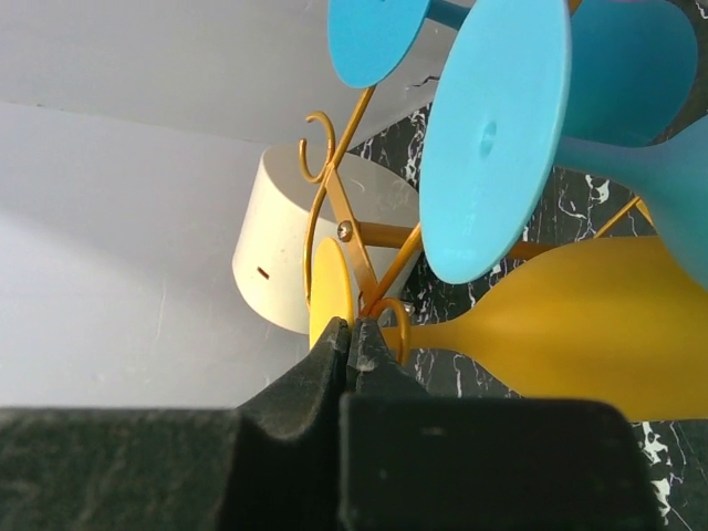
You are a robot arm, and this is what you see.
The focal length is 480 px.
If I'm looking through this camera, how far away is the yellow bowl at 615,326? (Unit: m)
That's 0.162 m.
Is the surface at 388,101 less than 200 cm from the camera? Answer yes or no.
yes
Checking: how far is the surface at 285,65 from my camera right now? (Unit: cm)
Its depth is about 65.3 cm.
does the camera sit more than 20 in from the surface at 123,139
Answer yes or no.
yes
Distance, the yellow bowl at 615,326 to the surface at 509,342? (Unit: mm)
Estimated: 37 mm.
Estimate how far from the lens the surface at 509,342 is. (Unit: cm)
Maybe 17.4 cm.
